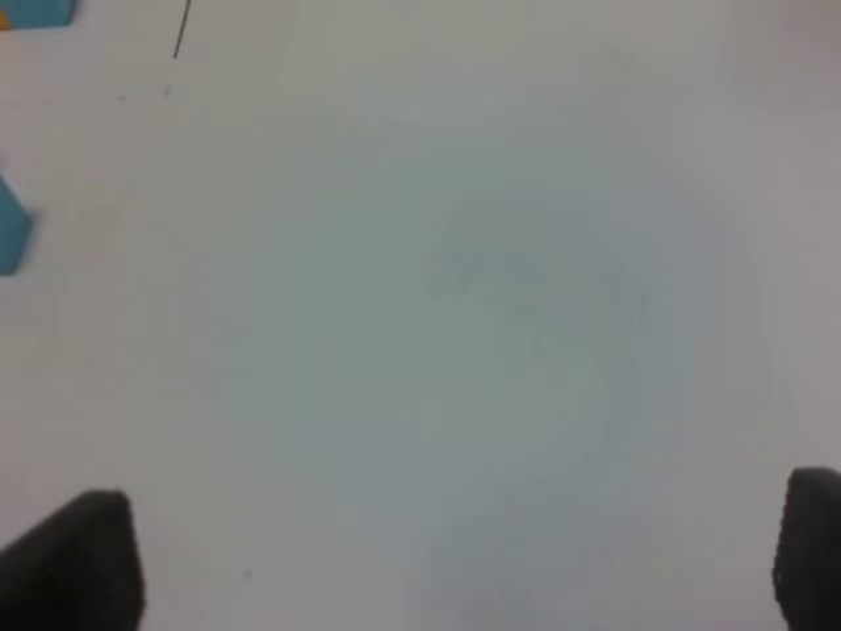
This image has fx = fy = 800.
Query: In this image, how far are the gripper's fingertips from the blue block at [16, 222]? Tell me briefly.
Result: Measured at the fingertips, my distance to the blue block at [16, 222] is 40.8 cm.
